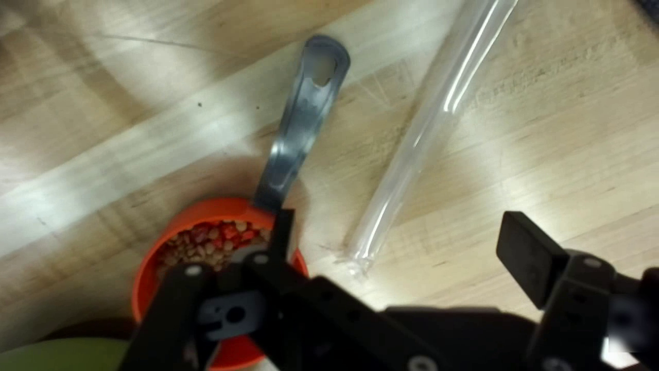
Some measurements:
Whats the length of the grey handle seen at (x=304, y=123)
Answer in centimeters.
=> 8.4 cm
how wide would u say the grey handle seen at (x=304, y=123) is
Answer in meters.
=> 0.018 m
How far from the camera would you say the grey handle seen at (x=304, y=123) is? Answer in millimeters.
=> 167 mm
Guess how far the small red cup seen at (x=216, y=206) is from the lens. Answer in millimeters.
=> 177 mm
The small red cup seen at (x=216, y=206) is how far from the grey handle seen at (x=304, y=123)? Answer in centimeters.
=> 5.7 cm
